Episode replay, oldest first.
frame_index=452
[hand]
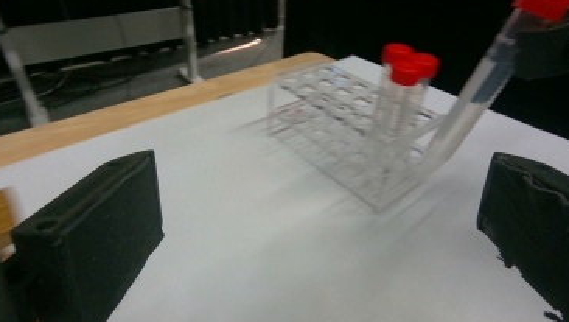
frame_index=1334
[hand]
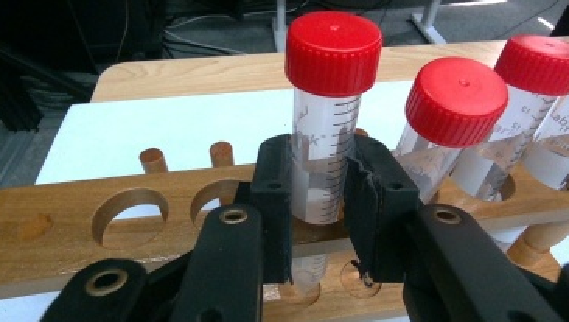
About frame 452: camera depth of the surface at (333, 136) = 37.1 cm
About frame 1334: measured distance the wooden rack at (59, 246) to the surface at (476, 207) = 13.0 cm
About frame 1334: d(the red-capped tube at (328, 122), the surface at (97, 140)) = 22.8 cm
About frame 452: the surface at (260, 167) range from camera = 33.7 cm
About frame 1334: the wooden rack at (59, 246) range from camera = 9.9 cm
